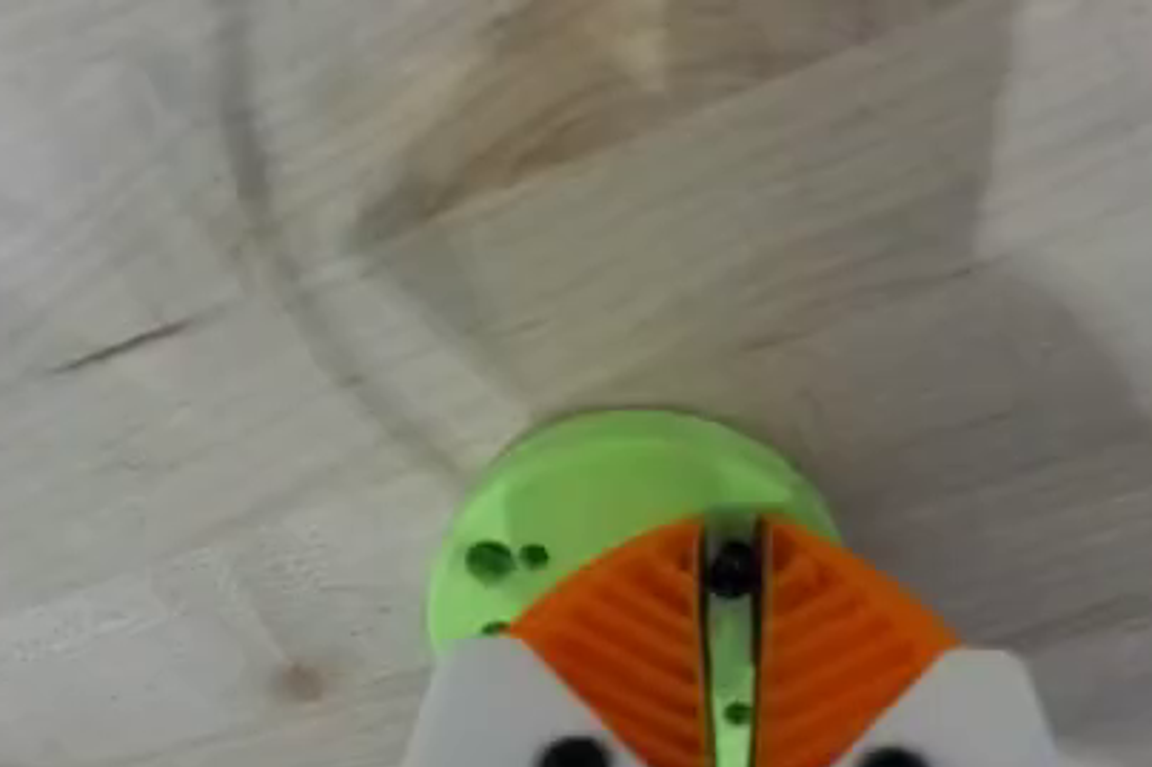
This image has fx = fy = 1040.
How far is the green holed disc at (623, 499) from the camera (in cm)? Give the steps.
Real size ≈ 7.0 cm
Edge pixels: (441, 551), (776, 456)
Apparent size = √((776 − 441)² + (551 − 456)²) = 348 px
Distance = focal length × real size ÷ apparent size = 1040 × 7.0 ÷ 348 = 20.9 cm
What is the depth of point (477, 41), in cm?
18.3
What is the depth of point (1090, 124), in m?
0.189
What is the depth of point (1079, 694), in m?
0.247
